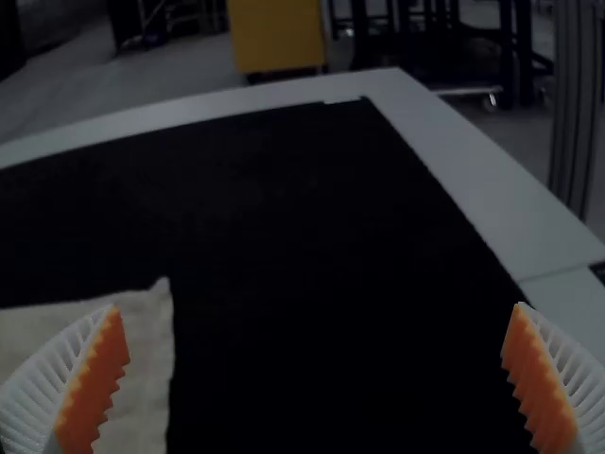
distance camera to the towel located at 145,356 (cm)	37.9
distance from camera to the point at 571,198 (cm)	97.6
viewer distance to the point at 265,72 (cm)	409.9
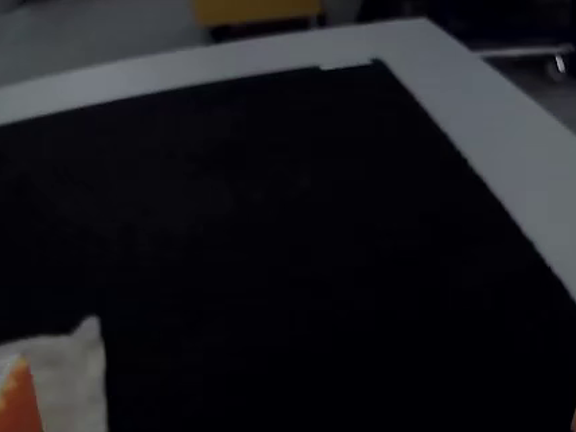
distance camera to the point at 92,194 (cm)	64.5
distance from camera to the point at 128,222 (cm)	58.5
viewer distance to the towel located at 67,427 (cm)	37.5
